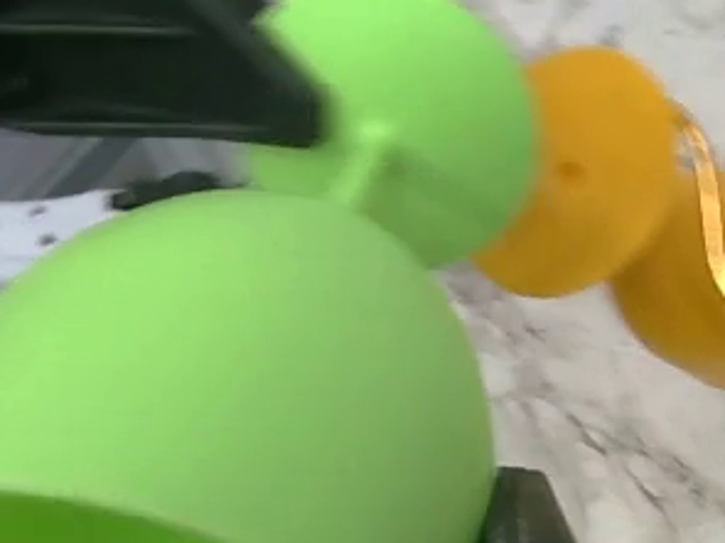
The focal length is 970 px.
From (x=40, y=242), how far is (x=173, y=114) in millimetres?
307

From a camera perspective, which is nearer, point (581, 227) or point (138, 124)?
point (138, 124)

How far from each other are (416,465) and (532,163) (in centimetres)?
13.5

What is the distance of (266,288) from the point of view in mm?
113

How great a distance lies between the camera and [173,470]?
8.5 centimetres

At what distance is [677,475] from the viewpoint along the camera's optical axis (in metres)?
0.477

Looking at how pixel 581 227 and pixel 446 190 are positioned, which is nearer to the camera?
pixel 446 190

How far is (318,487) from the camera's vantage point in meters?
0.091

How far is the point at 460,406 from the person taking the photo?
11.8 centimetres

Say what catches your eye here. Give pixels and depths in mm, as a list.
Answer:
- bowl (165, 386): 94 mm

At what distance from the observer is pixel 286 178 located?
24.6 cm

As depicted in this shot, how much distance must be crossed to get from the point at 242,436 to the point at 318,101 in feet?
0.477

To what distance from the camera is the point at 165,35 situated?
23.0 centimetres

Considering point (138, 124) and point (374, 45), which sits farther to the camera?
point (138, 124)

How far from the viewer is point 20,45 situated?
242 millimetres

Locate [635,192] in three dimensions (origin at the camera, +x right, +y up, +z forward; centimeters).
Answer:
(7.4, 2.2, 26.0)

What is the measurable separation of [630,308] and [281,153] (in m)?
0.160

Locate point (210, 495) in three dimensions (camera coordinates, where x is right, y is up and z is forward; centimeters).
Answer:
(-1.3, -1.9, 8.4)
